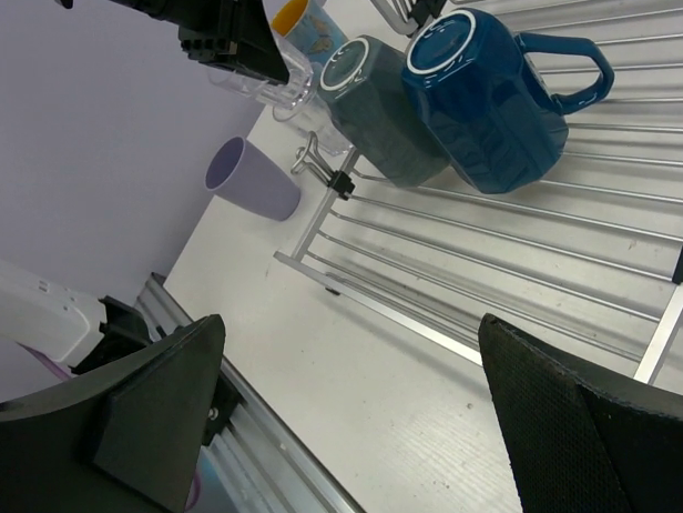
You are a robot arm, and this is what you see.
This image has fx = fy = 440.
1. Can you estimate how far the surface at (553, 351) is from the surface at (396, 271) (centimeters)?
31.7 cm
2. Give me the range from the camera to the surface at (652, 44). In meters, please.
0.340 m
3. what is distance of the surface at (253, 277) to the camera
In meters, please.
0.581 m
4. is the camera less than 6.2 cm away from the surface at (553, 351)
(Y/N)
N
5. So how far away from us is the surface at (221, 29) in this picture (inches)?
14.5 in
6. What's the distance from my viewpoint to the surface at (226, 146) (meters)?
0.554 m
